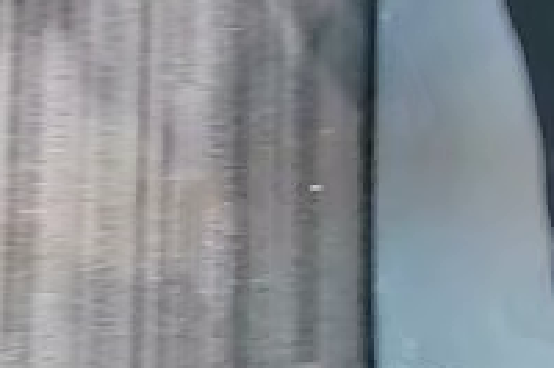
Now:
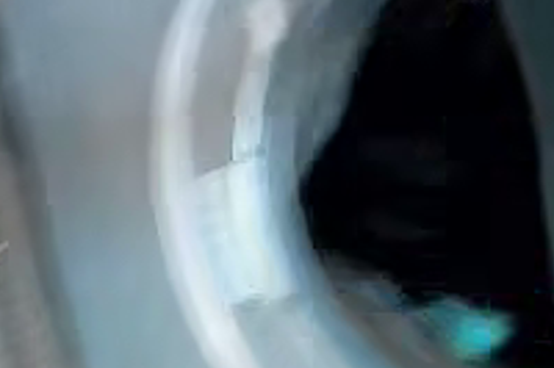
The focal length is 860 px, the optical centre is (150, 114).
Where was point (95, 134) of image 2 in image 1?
[473, 82]
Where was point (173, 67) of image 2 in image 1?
out of view
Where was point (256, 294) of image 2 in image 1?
out of view
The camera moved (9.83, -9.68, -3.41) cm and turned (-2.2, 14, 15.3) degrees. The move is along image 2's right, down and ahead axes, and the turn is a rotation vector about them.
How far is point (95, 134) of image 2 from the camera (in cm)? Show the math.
In image 1: (473, 82)
Lens distortion: small
Corrected for the turn = (473, 82) rotated by (2.2, -14, -15.3) degrees = (230, -1)
Disparity in x = 230 - 95 = 135 px
Pixels from centre = 230 - 150 = 80 px
Depth = (focal length * move right - pixels from centre * move ahead) / disparity = (860 * 9.83 - 80 * (-3.41)) / 135 = (8453.8 - (-272.8)) / 135 = 8726.6 / 135 = 64.6 cm
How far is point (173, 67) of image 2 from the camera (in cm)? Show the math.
In image 1: out of view, so can't triangulate
Depth: about 59.2 cm
